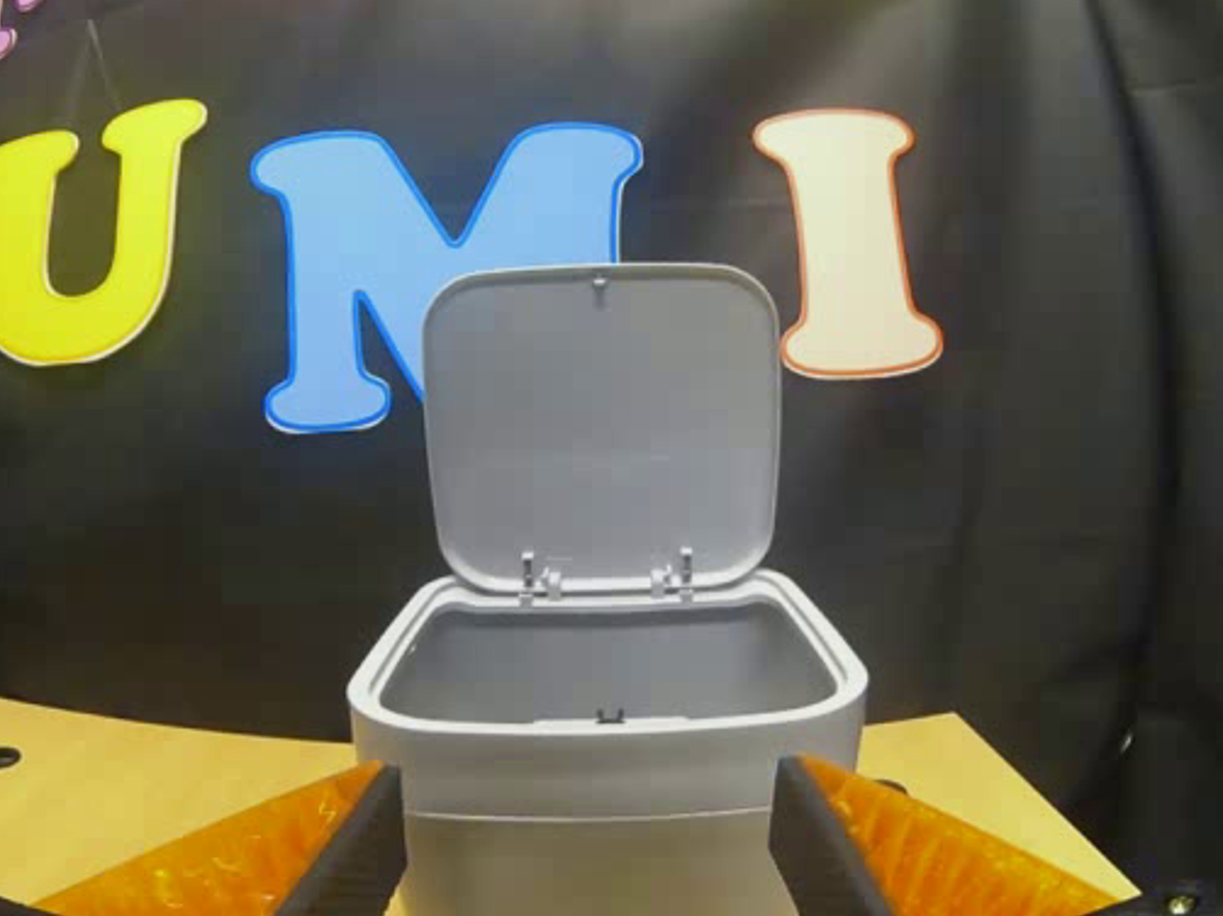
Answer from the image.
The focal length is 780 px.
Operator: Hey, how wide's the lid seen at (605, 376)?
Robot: approx. 196 millimeters
